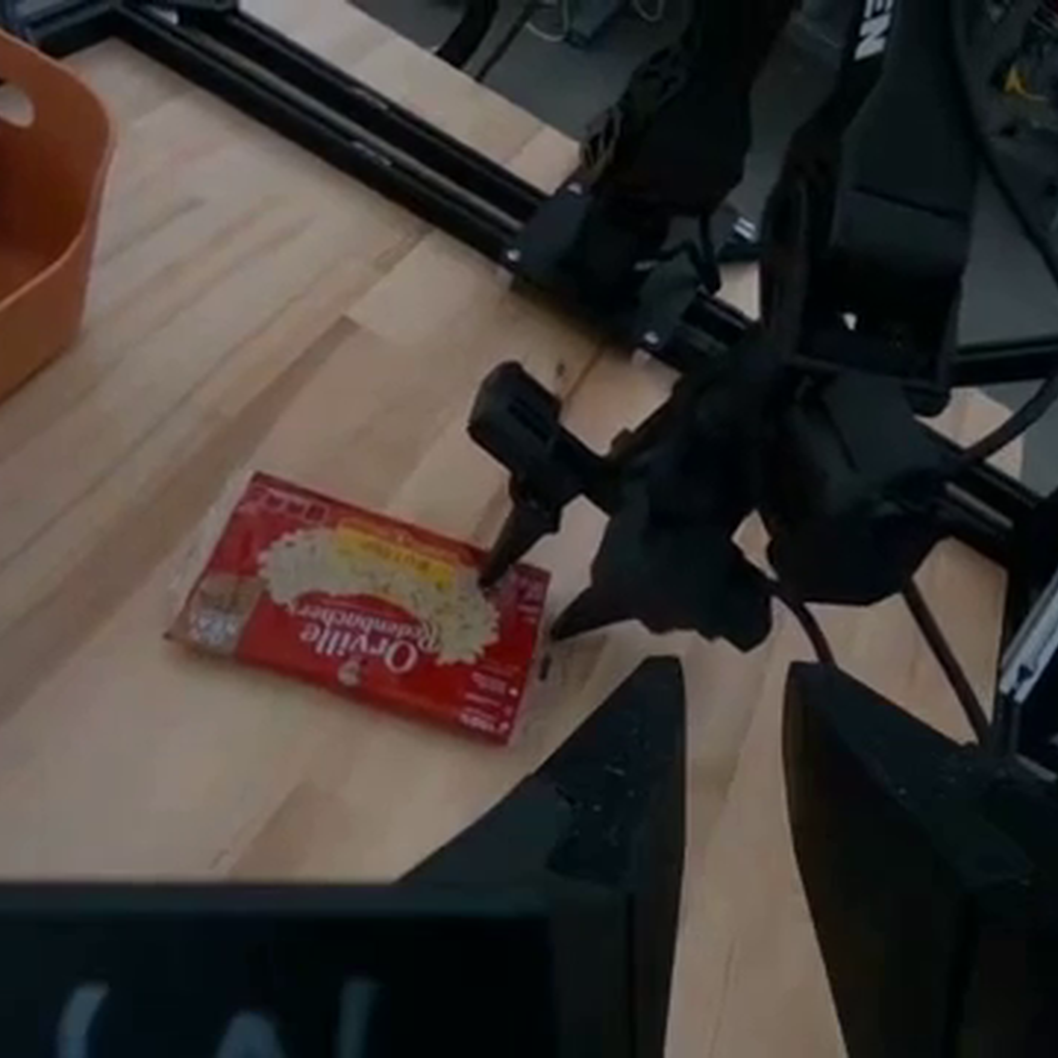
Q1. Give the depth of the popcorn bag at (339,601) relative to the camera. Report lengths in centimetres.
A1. 46.5

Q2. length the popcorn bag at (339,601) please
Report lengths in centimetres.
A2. 16.6

